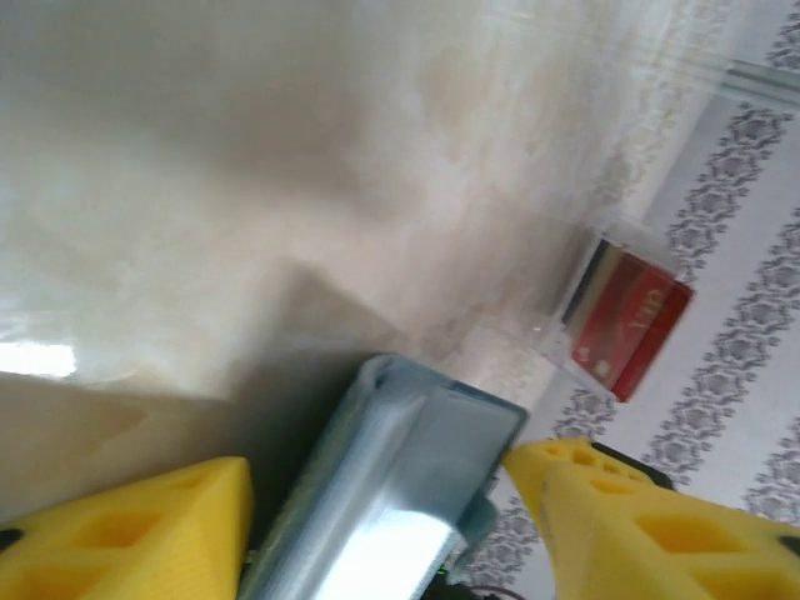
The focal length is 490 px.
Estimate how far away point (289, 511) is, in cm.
10.1
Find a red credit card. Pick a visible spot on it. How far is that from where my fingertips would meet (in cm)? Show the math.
Where the fingertips would meet: pixel (396, 483), depth ≈ 9.4 cm
Red credit card: pixel (631, 325), depth ≈ 32.2 cm
Ahead = object depth - fingertip depth = 32.2 - 9.4 = 22.8 cm
Right of the fingertips ≈ 15.7 cm
Down from the fingertips ≈ -2.0 cm
Total distance = √(ahead² + right² + down²) = √(22.8² + 15.7² + (-2.0)²) = 27.8 cm
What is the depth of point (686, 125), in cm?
55.5
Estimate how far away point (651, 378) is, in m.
0.755
